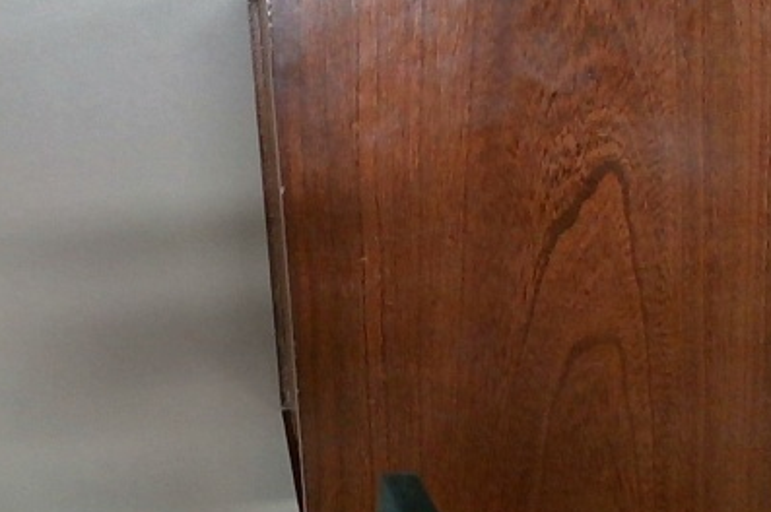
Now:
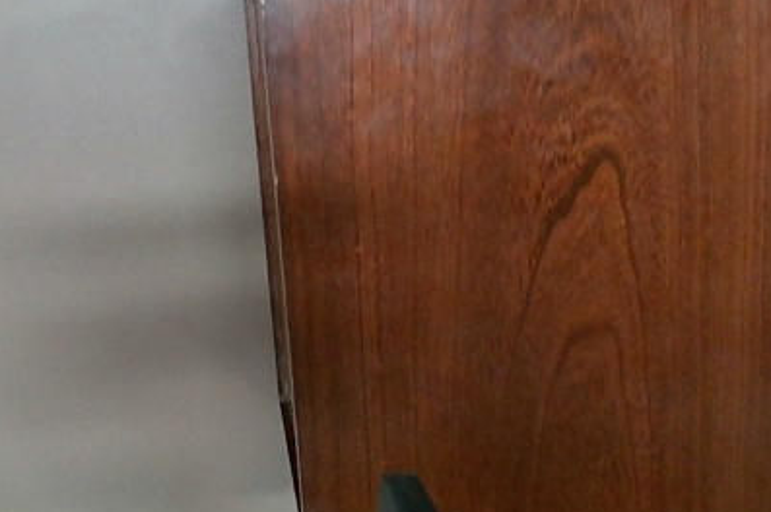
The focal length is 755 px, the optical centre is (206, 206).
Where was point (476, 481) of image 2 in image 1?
[480, 492]
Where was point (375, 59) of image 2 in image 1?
[381, 70]
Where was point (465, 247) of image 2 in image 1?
[469, 257]
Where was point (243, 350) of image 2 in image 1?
[246, 358]
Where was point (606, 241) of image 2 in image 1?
[610, 252]
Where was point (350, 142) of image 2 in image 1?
[355, 153]
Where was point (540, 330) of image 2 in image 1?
[544, 341]
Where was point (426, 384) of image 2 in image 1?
[430, 395]
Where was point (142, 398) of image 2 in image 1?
[145, 406]
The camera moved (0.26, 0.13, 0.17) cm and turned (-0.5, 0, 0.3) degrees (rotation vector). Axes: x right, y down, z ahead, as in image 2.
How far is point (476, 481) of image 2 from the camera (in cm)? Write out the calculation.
In image 1: (480, 492)
Lens distortion: small
Corrected for the turn = (480, 492) rotated by (0.5, 0, -0.3) degrees = (481, 483)
Shift in x = 481 − 476 = 5 px, too small to triangulate
Estimated depth ≈ 39.2 cm
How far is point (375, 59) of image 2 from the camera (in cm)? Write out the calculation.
In image 1: (381, 70)
Lens distortion: small
Corrected for the turn = (381, 70) rotated by (0.5, 0, -0.3) degrees = (381, 62)
Shift in x = 381 − 375 = 6 px, too small to triangulate
Estimated depth ≈ 34.3 cm
